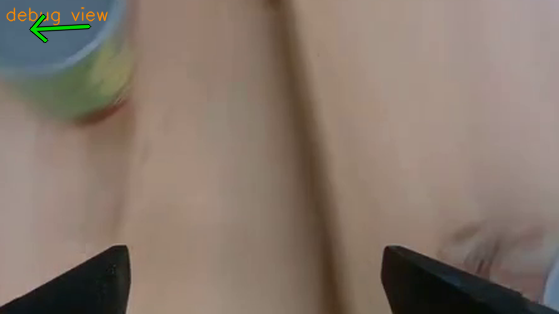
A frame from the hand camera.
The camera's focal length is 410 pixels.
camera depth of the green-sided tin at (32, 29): 14 cm
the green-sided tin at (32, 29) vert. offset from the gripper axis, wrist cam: up by 6 cm
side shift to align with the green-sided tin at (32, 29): left by 8 cm
